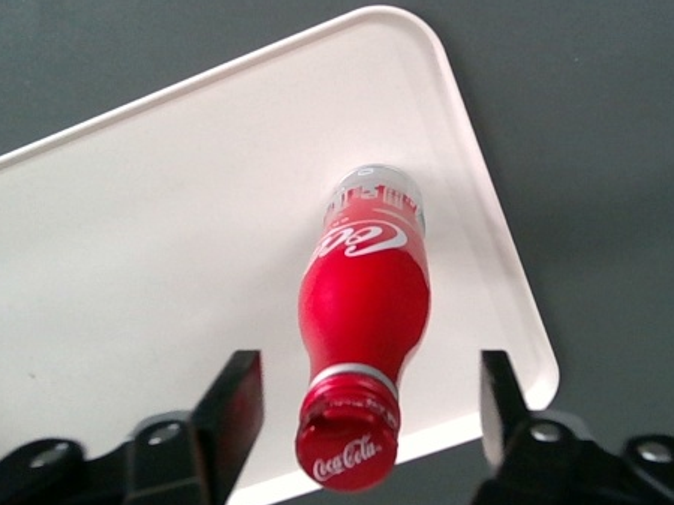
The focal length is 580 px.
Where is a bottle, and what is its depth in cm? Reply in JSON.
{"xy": [361, 304], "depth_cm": 18.3}
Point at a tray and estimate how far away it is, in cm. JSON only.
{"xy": [140, 251], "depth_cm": 33.4}
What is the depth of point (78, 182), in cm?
32.2
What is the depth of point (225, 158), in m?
0.320
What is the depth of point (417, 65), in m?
0.310
